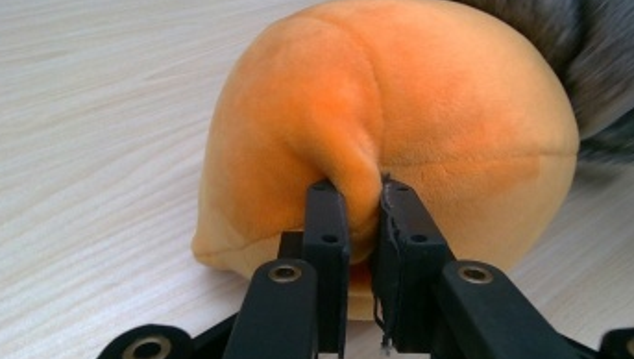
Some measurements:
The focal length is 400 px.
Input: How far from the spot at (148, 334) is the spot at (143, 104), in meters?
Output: 0.219 m
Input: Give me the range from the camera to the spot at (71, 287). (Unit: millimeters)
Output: 172 mm or so.
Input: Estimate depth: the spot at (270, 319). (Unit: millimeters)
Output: Roughly 60 mm.
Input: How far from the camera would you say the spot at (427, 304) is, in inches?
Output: Depth: 3.1 in.
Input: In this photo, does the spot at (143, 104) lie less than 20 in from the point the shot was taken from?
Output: yes
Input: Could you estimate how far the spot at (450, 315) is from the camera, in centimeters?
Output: Its depth is about 6.7 cm.
